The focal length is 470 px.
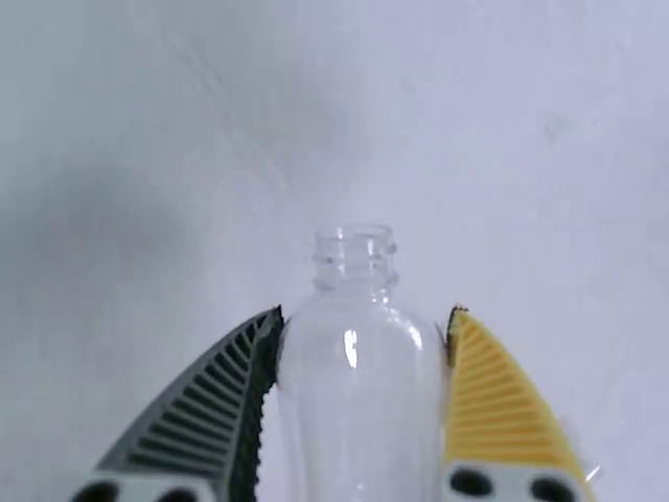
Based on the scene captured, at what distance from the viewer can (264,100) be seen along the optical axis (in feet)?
0.73

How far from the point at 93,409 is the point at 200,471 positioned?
0.463 feet

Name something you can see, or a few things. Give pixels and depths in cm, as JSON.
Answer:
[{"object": "white desk", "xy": [158, 126], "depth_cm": 21.5}]

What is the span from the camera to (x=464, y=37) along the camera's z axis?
243mm

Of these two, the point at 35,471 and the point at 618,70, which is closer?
the point at 35,471

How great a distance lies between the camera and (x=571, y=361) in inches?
9.07

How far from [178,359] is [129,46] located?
0.469 feet

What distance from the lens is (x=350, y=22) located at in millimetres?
234

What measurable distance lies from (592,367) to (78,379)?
0.770 feet

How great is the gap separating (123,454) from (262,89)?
0.18m

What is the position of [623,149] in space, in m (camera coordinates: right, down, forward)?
(0.153, -0.056, 0.252)

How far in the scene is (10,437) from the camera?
19.0 cm

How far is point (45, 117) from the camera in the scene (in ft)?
0.68

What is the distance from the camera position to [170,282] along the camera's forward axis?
20.7 centimetres

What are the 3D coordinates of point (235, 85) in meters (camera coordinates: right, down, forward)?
(-0.047, -0.079, 0.222)

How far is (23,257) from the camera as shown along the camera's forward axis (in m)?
0.20
